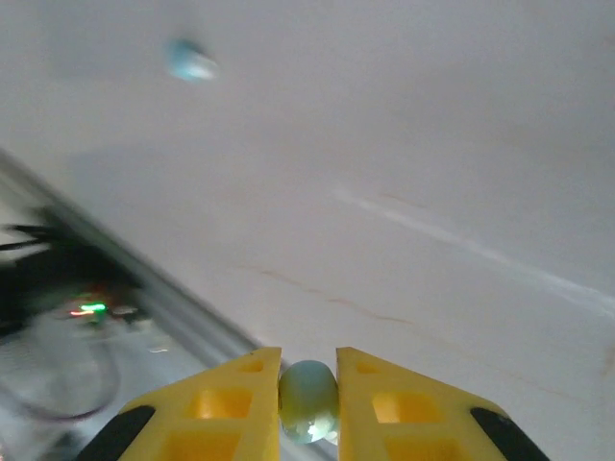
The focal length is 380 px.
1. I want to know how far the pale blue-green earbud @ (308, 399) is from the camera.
82 mm
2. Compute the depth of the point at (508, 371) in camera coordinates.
162 mm
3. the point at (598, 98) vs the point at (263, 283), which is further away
the point at (263, 283)
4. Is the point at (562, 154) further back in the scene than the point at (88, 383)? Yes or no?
no
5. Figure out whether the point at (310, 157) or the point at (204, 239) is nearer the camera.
the point at (310, 157)
